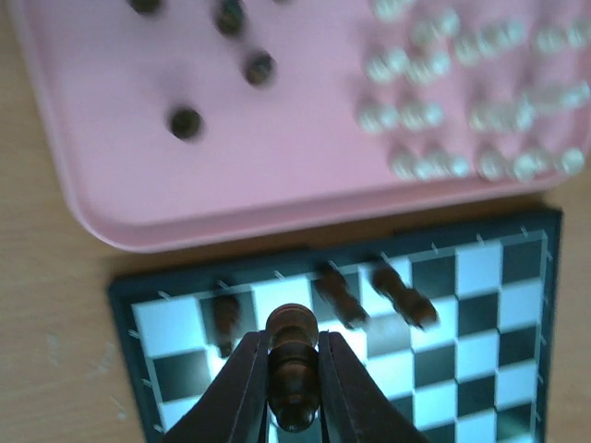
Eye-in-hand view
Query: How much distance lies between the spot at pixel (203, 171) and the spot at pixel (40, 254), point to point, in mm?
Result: They're about 99 millimeters apart.
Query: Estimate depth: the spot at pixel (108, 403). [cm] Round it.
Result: 22 centimeters, roughly.
